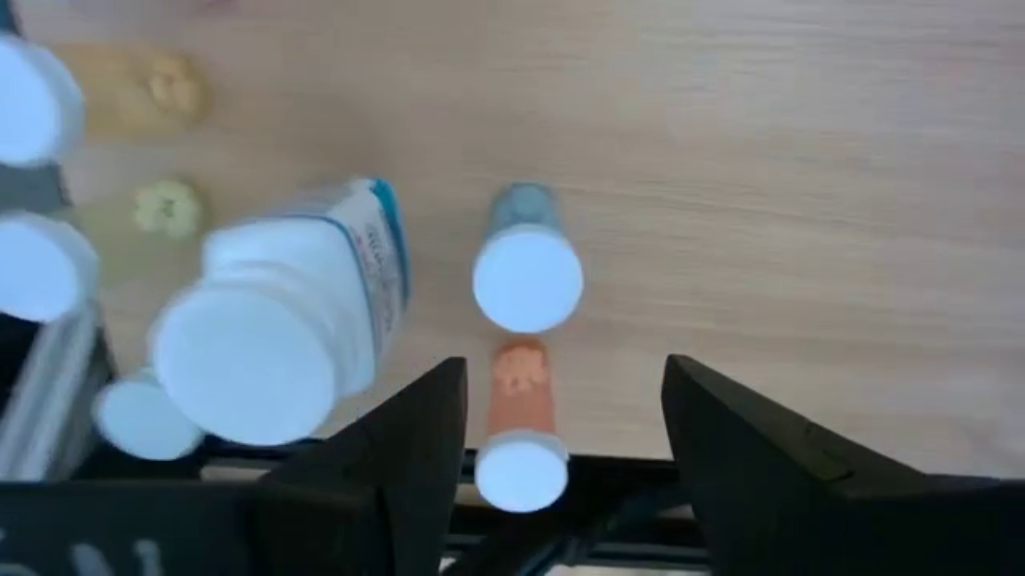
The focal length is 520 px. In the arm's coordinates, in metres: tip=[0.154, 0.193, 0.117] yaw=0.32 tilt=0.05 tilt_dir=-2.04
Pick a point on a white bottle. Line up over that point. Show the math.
White bottle: at (282, 335)
Going straight down, the gripper lands at: (564, 329)
Error right in the image ≈ -0.061 m
Error up in the image ≈ 0.009 m
Image right, in the arm's axes = (cos(yaw), sin(yaw)) = (cos(0.32), sin(0.32)) = (0.949, 0.315)
Image up, in the arm's axes = (-sin(yaw), cos(yaw)) = (-0.315, 0.949)
Move = error right · image right + error up · image up = -0.061 · (0.949, 0.315) + 0.009 · (-0.315, 0.949) = (-0.061, -0.011) m
Goal = tip + move = (0.154, 0.193) + (-0.061, -0.011) = (0.093, 0.182) m
Length of the move = √((-0.061)² + (-0.011)²) = 0.062 m
Lined up before the move (within 0.02 m)? 0.062 ≥ 0.02, so no
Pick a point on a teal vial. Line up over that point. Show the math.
Teal vial: at (526, 280)
Going straight down, the gripper lands at: (564, 329)
Error right in the image ≈ -0.010 m
Error up in the image ≈ 0.014 m
Image right, in the arm's axes = (cos(yaw), sin(yaw)) = (cos(0.32), sin(0.32)) = (0.949, 0.315)
Image up, in the arm's axes = (-sin(yaw), cos(yaw)) = (-0.315, 0.949)
Move = error right · image right + error up · image up = -0.010 · (0.949, 0.315) + 0.014 · (-0.315, 0.949) = (-0.014, 0.010) m
Goal = tip + move = (0.154, 0.193) + (-0.014, 0.010) = (0.140, 0.203) m
Length of the move = √((-0.014)² + 0.010²) = 0.017 m
Lined up before the move (within 0.02 m)? 0.017 < 0.02, so yes
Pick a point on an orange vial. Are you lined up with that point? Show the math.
Orange vial: at (519, 384)
Going straight down, the gripper lands at: (564, 329)
Error right in the image ≈ -0.013 m
Error up in the image ≈ -0.043 m
Image right, in the arm's axes = (cos(yaw), sin(yaw)) = (cos(0.32), sin(0.32)) = (0.949, 0.315)
Image up, in the arm's axes = (-sin(yaw), cos(yaw)) = (-0.315, 0.949)
Move = error right · image right + error up · image up = -0.013 · (0.949, 0.315) + (-0.043) · (-0.315, 0.949) = (0.001, -0.045) m
Goal = tip + move = (0.154, 0.193) + (0.001, -0.045) = (0.155, 0.148) m
Length of the move = √(0.001² + (-0.045)²) = 0.045 m
Lined up (within 0.02 m)? 0.045 ≥ 0.02, so no
